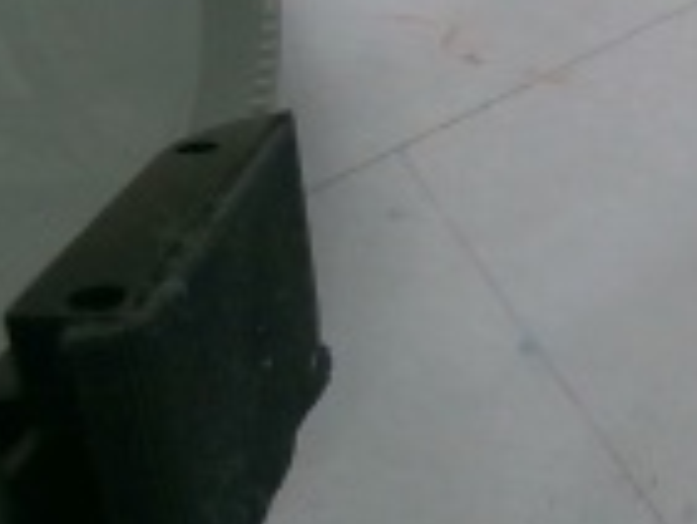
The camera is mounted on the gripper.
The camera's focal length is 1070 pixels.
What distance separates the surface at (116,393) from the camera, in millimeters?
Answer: Close to 80 mm.
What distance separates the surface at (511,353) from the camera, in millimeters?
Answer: Close to 166 mm.
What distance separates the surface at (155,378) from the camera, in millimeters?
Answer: Close to 80 mm.
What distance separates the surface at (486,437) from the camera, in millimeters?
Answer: Close to 160 mm.
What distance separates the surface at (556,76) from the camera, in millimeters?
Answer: Close to 189 mm.
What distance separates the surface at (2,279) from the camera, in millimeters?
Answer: Close to 179 mm.
